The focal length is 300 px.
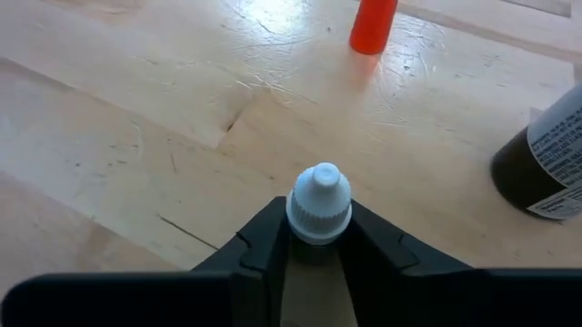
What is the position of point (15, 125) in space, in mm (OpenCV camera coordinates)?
(-116, -15, 124)

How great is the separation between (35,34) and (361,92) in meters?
0.168

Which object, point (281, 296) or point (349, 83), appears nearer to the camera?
point (281, 296)

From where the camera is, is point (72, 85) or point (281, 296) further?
point (72, 85)

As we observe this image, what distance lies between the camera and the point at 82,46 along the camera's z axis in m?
0.148

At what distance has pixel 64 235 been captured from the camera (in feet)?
0.336

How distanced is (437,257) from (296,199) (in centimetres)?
4.0

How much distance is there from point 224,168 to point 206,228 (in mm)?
24

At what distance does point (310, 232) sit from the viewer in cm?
8.8

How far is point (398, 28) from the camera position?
159mm

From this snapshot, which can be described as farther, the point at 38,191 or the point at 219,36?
the point at 219,36

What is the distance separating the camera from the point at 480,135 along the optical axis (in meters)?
0.126

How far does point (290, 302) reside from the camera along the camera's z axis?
0.094 meters

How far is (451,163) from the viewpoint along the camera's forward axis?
0.393ft

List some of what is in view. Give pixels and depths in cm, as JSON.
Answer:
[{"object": "ribbed white screw cap", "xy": [318, 204], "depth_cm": 8.4}]

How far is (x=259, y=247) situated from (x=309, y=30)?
0.418 ft

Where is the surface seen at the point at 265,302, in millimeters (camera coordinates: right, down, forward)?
(-5, 29, 61)

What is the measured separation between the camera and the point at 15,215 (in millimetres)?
106
